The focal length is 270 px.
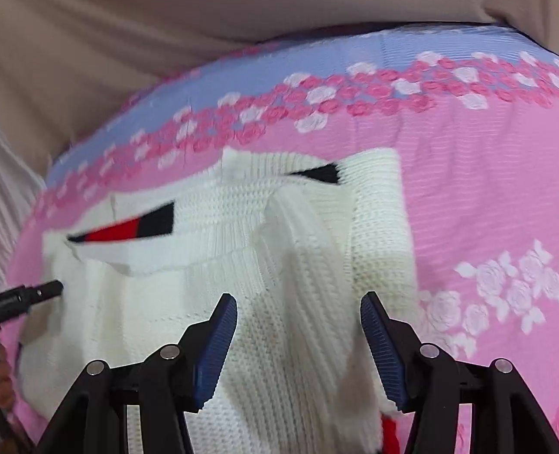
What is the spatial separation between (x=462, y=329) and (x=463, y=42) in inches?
17.59

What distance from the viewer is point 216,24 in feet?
1.265

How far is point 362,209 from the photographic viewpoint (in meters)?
0.179

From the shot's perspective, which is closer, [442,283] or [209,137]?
[442,283]

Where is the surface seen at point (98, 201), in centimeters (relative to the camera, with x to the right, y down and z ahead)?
(-30.3, -4.4, 37.3)

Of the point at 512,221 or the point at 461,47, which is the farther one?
the point at 461,47

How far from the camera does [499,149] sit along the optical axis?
7.67 inches

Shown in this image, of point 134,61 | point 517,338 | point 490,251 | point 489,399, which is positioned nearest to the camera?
point 489,399

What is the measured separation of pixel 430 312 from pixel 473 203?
0.102 metres

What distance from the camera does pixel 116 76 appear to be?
50.3 cm

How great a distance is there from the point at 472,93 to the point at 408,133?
126mm

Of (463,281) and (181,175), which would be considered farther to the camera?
(181,175)

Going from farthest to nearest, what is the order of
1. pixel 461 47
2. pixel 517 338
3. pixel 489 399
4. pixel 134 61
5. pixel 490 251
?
pixel 134 61 → pixel 461 47 → pixel 490 251 → pixel 517 338 → pixel 489 399

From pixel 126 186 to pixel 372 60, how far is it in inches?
15.89

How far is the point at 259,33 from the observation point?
40.6 cm

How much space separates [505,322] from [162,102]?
2.061 feet

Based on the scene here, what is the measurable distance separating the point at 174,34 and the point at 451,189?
543mm

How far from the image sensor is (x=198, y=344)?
0.078 metres

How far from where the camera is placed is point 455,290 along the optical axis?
15.9cm

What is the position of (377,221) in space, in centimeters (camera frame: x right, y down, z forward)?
(6.5, -0.4, 17.1)

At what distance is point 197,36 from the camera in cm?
41.5

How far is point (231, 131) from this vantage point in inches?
12.76

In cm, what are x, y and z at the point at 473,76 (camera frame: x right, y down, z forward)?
(25.7, -20.7, 25.0)
